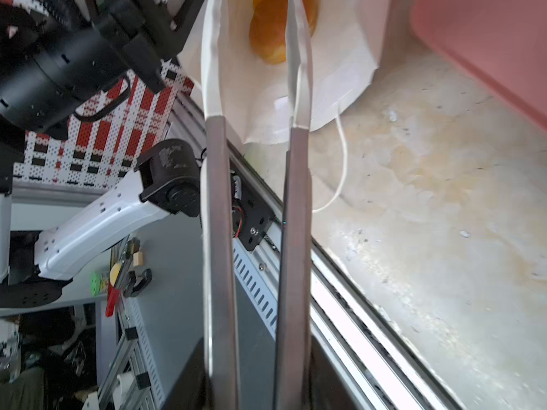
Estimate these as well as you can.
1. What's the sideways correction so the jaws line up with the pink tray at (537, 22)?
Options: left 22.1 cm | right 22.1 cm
right 22.1 cm
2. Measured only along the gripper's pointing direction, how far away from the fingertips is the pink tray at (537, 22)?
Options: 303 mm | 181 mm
181 mm
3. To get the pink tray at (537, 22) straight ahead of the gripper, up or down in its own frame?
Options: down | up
up
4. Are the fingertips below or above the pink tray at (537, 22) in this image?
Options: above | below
below
